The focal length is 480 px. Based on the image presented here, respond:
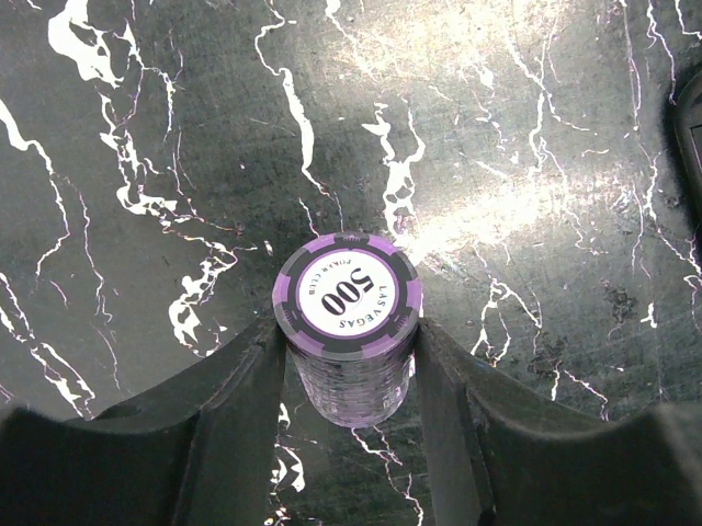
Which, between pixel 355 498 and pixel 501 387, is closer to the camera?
pixel 501 387

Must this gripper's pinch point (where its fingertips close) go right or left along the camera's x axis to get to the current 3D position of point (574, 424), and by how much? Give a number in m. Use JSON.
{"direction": "right", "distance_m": 0.020}

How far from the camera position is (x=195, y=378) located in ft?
0.301

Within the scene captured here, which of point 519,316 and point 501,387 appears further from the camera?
point 519,316

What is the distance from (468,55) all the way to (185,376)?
0.200 metres

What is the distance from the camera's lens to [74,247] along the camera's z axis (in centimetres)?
25.9

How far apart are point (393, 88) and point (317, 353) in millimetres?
157

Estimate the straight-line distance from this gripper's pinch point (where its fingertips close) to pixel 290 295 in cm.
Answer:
2.8

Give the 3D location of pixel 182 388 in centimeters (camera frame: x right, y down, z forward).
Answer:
(-3.1, 2.3, 8.7)

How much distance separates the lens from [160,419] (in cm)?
6.8

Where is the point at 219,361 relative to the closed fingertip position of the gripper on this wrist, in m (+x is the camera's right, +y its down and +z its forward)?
(-0.028, 0.002, -0.047)

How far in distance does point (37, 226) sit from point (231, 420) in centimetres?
22.9

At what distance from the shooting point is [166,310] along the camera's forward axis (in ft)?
0.885

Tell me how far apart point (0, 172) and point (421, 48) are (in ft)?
0.735

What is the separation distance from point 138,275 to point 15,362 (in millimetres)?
99

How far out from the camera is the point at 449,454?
3.62 inches

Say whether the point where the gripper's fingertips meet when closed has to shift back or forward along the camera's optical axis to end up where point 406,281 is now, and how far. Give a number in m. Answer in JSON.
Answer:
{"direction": "back", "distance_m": 0.019}

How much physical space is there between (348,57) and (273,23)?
38 millimetres

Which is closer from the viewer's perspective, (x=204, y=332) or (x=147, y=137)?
(x=147, y=137)

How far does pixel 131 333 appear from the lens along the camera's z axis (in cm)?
27.5

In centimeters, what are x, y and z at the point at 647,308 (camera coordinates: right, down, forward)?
(16.8, 2.6, 26.4)

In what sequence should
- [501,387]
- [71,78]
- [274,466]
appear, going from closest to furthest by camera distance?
[501,387], [71,78], [274,466]

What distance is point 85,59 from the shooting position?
0.752 feet

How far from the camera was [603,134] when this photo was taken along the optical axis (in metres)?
0.235

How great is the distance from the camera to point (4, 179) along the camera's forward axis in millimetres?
248

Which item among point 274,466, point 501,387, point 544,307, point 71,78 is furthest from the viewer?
point 274,466

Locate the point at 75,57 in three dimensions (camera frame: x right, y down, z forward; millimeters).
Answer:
(-133, -99, 229)
